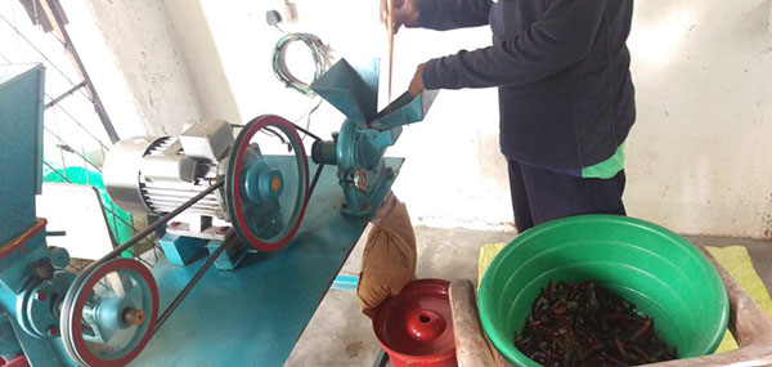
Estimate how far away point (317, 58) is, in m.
2.131
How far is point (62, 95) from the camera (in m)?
2.001
